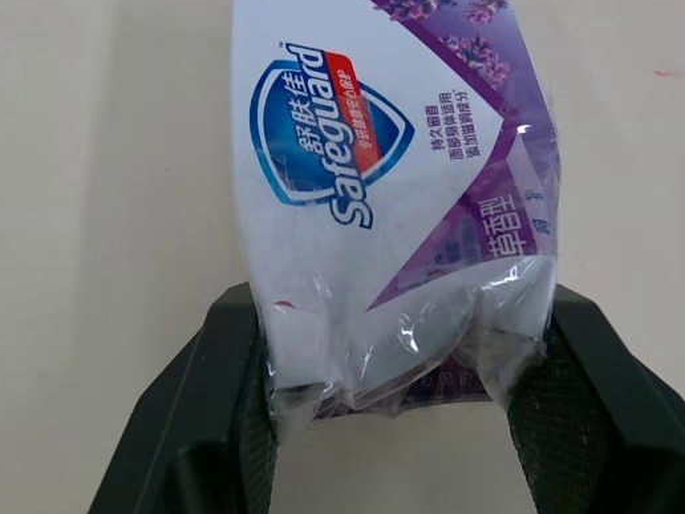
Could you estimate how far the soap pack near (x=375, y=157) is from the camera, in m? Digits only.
0.083
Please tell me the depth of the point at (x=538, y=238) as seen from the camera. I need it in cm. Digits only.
7.6
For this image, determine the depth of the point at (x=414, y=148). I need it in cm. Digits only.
8.4
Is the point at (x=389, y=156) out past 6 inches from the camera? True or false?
False.
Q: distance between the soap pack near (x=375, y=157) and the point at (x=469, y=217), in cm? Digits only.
1.8
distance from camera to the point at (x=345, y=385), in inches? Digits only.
2.8
